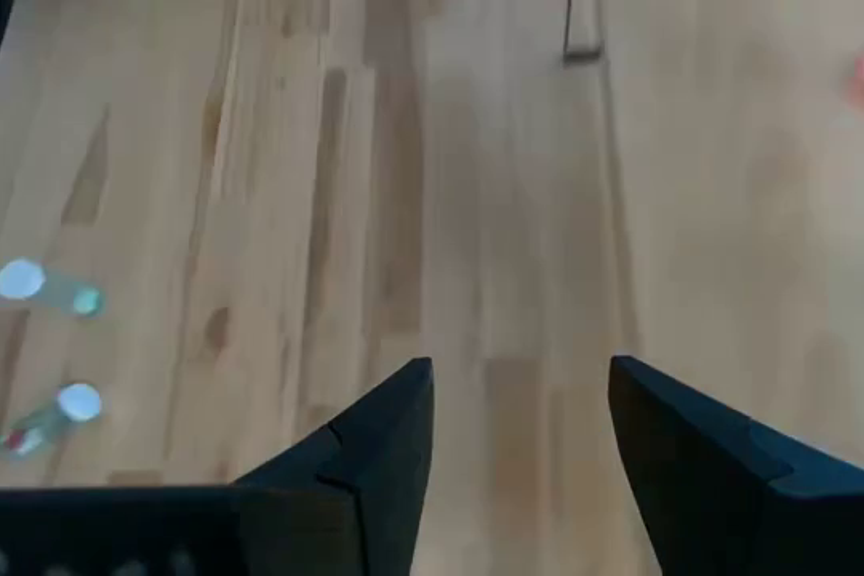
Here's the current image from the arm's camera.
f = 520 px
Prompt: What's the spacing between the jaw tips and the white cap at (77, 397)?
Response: It measures 15 inches.

